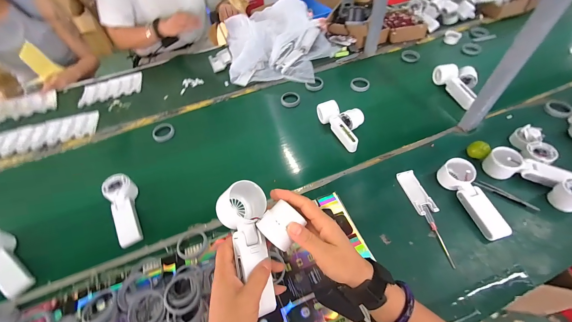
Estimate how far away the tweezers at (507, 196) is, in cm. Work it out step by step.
Edges: (474, 181), (540, 209)
True span across the line of sight ≈ 14.9 cm
Apparent span = √((540 − 474)² + (209 − 181)²) = 72 px
Focal length ≈ 250 px
Distance from the camera = focal length × true span ÷ apparent span = 250 × 14.9 ÷ 72 = 51.7 cm
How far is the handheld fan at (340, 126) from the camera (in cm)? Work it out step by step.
Edges: (317, 104), (357, 146)
True span across the line of sight ≈ 15.6 cm
Apparent span = √((357 − 317)² + (146 − 104)²) = 58 px
Distance from the camera = focal length × true span ÷ apparent span = 250 × 15.6 ÷ 58 = 67.2 cm
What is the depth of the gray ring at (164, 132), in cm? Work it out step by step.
Edges: (152, 132), (175, 132)
True span across the line of sight ≈ 6.8 cm
Apparent span = 175 − 152 = 23 px
Distance from the camera = focal length × true span ÷ apparent span = 250 × 6.8 ÷ 23 = 73.9 cm
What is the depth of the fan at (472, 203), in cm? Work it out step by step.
Edges: (446, 161), (508, 236)
True span across the line of sight ≈ 19.8 cm
Apparent span = √((508 − 446)² + (236 − 161)²) = 97 px
Distance from the camera = focal length × true span ÷ apparent span = 250 × 19.8 ÷ 97 = 51.0 cm
